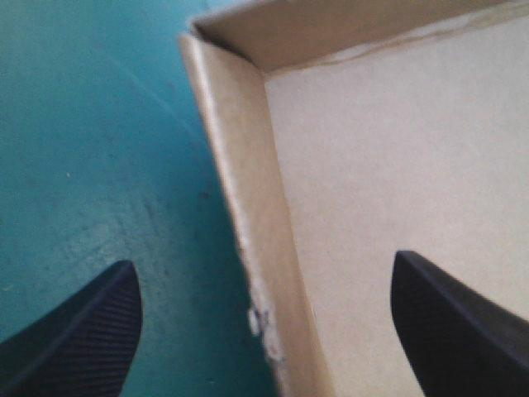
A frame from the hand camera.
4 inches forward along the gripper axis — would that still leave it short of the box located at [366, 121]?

no

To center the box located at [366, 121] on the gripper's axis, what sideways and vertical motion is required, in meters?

right: 0.046 meters, up: 0.031 meters

